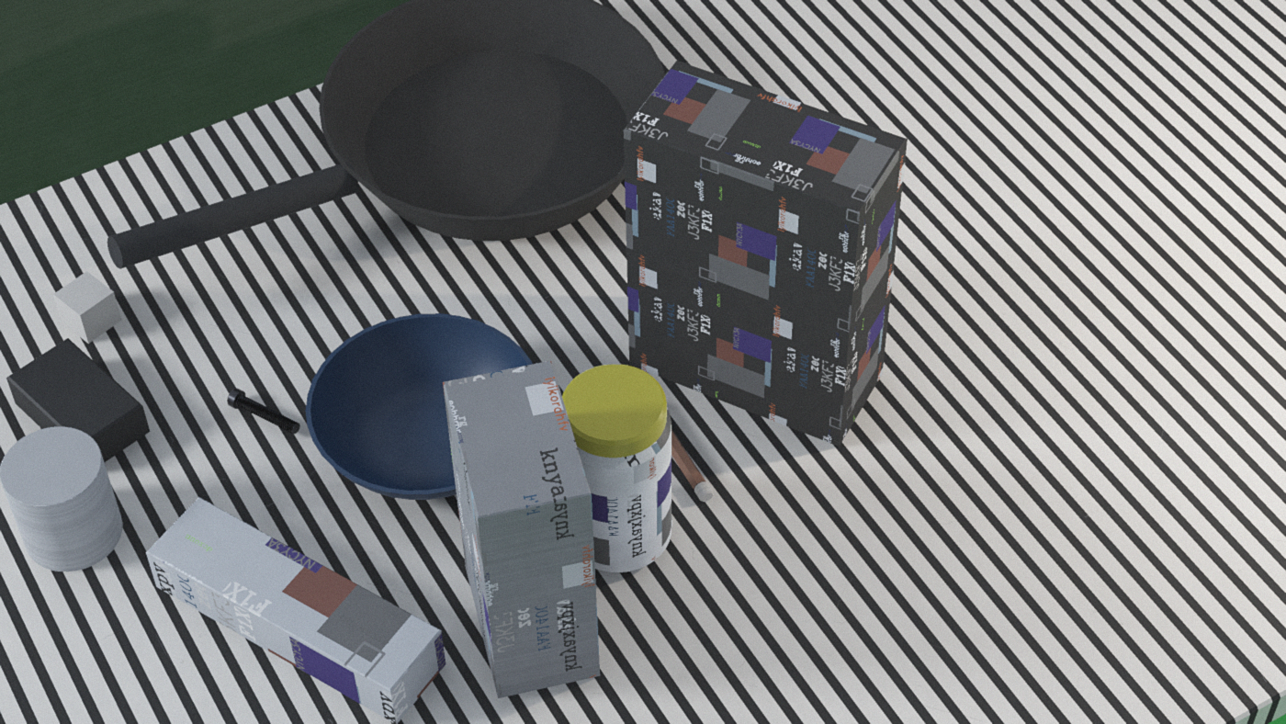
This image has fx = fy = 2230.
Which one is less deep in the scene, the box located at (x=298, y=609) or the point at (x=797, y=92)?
the box located at (x=298, y=609)
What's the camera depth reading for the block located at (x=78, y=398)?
1.39 metres
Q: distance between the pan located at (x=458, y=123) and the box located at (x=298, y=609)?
0.44 metres
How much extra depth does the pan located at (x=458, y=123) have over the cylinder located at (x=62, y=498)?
0.29 metres
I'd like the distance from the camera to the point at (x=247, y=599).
1.28 metres
